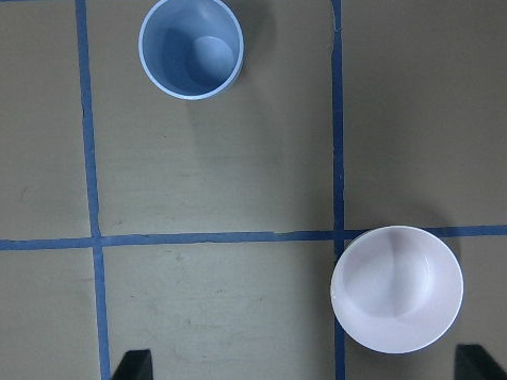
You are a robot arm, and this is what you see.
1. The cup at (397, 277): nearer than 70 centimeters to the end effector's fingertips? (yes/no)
yes
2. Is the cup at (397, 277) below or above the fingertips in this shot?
above
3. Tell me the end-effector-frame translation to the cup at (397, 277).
right 12.1 centimeters / down 7.2 centimeters / forward 31.9 centimeters
